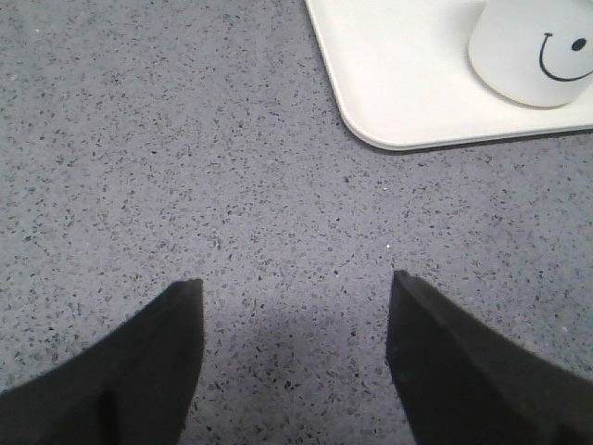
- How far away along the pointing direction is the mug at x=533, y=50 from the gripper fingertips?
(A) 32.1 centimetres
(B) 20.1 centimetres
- (B) 20.1 centimetres
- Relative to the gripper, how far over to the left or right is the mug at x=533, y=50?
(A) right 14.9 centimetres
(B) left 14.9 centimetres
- (A) right 14.9 centimetres
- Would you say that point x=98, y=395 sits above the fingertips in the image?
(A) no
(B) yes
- (A) no
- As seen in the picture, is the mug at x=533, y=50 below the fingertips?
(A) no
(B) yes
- (A) no
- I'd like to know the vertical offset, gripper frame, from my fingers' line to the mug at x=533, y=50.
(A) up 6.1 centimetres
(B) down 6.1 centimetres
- (A) up 6.1 centimetres
